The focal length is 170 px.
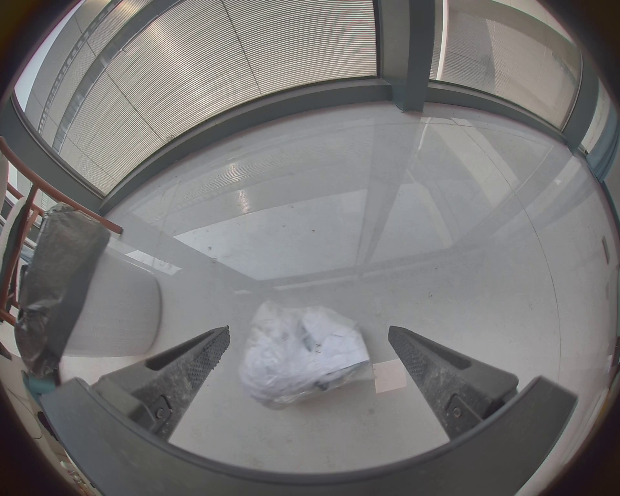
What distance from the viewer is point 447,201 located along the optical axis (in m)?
0.221

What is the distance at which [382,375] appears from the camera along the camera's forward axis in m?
0.155

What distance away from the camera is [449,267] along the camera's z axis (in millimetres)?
186

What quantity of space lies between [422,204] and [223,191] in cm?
38.4

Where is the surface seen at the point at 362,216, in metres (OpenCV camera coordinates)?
(0.081, -0.047, 0.242)

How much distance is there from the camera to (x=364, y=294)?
0.651ft

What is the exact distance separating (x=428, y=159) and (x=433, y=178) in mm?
54

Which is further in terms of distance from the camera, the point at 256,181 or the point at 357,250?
the point at 256,181

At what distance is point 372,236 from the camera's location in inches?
8.91

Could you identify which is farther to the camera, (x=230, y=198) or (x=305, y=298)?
(x=230, y=198)

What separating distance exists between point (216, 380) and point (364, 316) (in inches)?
8.97

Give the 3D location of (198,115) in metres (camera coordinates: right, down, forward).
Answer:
(-0.373, -0.452, 0.411)

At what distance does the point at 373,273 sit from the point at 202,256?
28.5cm

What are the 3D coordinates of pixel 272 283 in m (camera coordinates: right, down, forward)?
(-0.050, 0.048, 0.228)

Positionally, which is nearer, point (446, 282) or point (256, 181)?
point (446, 282)

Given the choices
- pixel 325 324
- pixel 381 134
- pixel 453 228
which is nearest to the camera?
pixel 325 324

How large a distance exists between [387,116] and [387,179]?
245 mm

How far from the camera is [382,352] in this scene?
0.166m

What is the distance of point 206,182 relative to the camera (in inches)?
14.30

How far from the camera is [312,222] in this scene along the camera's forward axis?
25.5 centimetres

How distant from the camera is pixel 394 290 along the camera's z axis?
0.631 ft

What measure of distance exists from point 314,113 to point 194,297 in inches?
20.88

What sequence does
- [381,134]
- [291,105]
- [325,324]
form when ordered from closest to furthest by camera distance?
[325,324] < [381,134] < [291,105]
